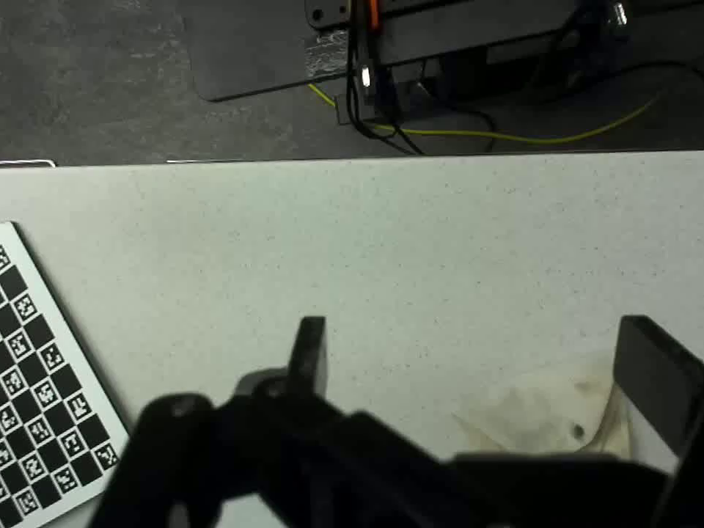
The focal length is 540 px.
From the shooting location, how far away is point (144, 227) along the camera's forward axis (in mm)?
551

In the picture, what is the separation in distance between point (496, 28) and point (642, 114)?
2.757 ft

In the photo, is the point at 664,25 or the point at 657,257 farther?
the point at 664,25

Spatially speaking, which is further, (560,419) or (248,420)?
(560,419)

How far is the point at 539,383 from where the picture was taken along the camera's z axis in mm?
482

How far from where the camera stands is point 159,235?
549 millimetres

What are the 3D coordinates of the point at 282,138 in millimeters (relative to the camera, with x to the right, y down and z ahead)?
(-182, -332, 1423)

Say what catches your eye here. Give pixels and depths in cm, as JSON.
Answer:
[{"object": "towel", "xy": [532, 411], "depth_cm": 48.7}]

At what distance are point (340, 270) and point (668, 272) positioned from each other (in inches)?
11.17

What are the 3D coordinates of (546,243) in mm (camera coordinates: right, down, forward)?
(169, -18, 464)

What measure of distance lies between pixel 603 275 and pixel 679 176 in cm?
9.9

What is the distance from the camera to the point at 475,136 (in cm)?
127.0

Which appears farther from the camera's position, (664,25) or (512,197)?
(664,25)

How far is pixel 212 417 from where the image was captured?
4.31 inches

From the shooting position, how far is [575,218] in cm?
45.6

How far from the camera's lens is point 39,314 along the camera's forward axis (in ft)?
1.91

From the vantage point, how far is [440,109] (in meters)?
1.27

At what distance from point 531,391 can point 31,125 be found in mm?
1628
